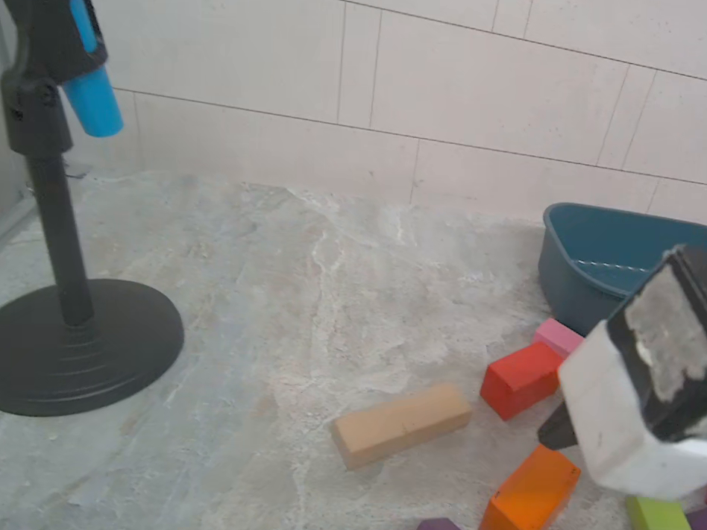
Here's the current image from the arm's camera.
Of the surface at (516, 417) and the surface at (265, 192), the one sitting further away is the surface at (265, 192).
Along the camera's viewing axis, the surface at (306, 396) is 36.4 cm out.
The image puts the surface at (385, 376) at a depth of 38.4 cm.
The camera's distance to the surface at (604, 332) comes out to 12.7 cm.
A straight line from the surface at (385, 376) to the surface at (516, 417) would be 10.3 cm long.
